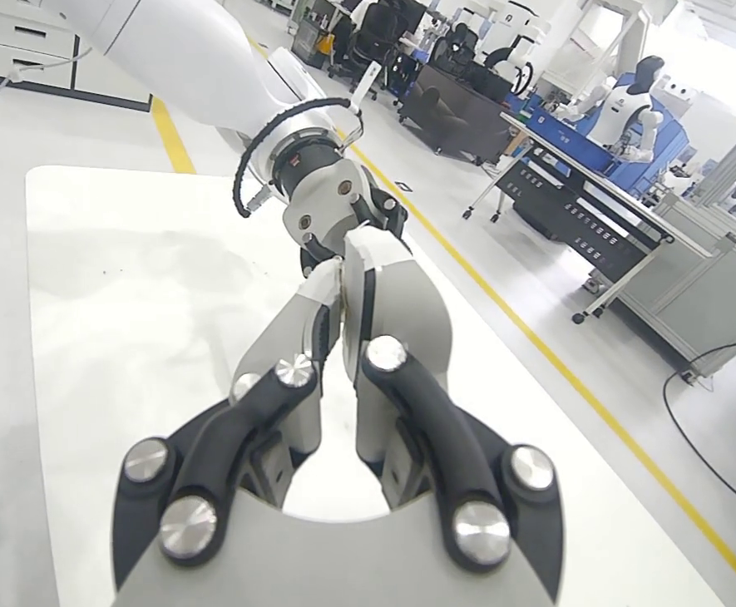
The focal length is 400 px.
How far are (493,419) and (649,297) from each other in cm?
289.6

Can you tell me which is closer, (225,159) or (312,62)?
(225,159)

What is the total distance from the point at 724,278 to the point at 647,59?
167.7cm

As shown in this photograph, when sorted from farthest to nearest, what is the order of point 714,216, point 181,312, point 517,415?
1. point 714,216
2. point 517,415
3. point 181,312

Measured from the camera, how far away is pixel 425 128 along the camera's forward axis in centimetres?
431.9

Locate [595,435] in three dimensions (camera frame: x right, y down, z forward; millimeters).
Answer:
(953, 547, 1794)

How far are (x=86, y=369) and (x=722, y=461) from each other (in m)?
2.88

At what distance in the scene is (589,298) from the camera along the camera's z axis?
3.01 meters

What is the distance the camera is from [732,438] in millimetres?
2439

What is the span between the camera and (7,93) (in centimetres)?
154.6

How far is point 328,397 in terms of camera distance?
423mm

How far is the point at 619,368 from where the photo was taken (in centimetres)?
238.8

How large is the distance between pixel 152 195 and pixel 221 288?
18.6 cm

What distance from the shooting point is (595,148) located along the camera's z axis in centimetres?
247.8

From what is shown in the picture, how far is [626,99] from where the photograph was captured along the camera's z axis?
9.714 ft

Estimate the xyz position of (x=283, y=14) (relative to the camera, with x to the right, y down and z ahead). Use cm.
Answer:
(-125.5, -449.8, 550.9)

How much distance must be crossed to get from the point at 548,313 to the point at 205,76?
2.54 metres

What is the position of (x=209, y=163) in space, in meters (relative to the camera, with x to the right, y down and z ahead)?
(-0.818, -0.738, 1.938)

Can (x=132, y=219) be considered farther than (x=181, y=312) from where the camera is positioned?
Yes

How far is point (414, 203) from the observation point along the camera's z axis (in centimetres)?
285.0

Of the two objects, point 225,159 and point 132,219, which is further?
point 225,159

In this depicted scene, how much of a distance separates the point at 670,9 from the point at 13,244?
7.95 m

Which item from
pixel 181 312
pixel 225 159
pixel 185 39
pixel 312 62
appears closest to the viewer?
pixel 185 39
